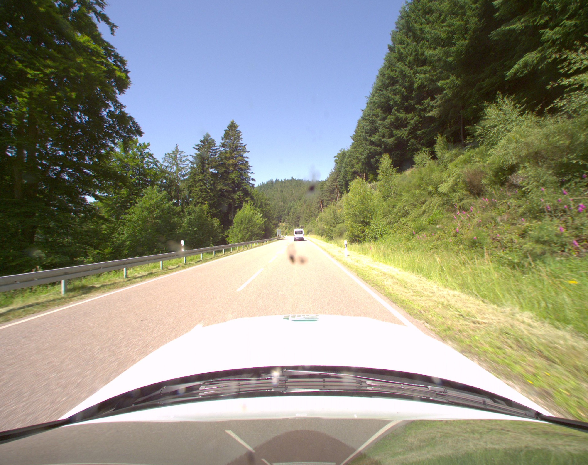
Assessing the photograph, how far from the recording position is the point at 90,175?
56.3ft

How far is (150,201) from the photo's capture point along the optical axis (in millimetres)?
35851

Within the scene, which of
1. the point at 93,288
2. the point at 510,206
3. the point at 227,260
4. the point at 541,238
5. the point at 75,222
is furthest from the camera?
the point at 75,222

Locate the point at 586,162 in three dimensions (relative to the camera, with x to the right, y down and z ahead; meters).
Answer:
(8.67, -2.04, 6.62)

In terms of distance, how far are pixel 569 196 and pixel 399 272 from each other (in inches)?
204

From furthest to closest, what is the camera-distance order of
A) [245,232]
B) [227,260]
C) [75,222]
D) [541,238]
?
[245,232] > [75,222] > [227,260] > [541,238]

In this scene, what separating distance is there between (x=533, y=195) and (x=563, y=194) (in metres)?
1.55

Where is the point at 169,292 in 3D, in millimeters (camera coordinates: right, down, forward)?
(-3509, 1648, 5993)

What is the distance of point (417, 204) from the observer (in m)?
15.6

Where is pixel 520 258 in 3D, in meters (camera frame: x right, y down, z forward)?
(5.88, 0.73, 5.83)

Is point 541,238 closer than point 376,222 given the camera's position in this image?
Yes

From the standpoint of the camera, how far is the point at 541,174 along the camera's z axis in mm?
7564

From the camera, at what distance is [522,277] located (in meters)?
5.16

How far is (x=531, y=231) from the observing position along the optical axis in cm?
588

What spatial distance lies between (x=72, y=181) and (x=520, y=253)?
76.0ft

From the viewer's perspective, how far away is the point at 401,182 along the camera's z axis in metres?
21.8

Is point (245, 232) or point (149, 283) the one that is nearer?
point (149, 283)

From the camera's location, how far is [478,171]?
11.1m

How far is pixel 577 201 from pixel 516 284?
3572 mm

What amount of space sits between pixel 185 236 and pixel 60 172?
898cm

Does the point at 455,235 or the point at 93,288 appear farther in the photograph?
the point at 455,235

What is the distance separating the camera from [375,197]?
2139 centimetres

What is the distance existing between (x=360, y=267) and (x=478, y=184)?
7572mm
